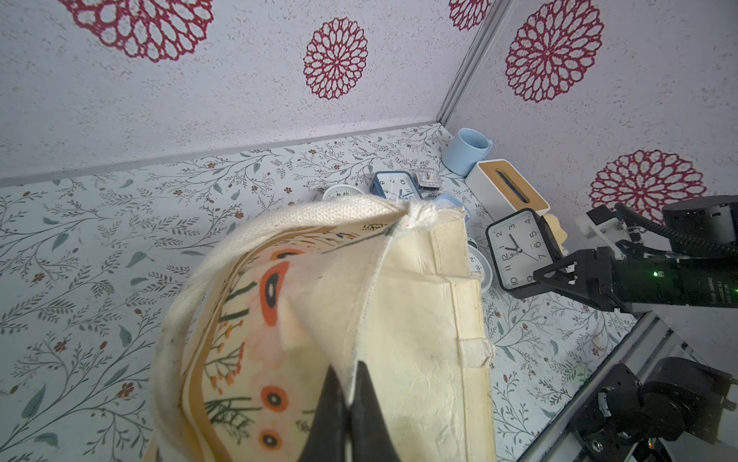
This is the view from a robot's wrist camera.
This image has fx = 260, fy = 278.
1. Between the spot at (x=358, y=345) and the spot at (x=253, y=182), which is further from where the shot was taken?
The spot at (x=253, y=182)
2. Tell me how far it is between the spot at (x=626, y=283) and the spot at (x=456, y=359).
0.304 m
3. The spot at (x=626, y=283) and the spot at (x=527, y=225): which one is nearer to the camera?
The spot at (x=626, y=283)
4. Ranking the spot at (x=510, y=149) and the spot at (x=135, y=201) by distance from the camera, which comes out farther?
The spot at (x=510, y=149)
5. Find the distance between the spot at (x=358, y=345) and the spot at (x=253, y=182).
0.527 m
